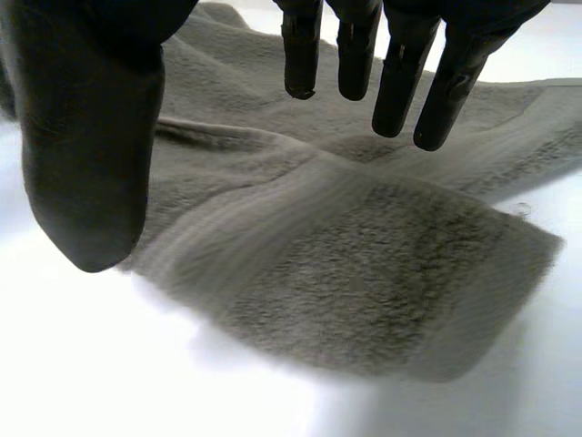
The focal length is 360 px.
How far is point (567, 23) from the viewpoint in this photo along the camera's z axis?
440 millimetres

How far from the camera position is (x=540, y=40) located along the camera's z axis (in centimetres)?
40.9
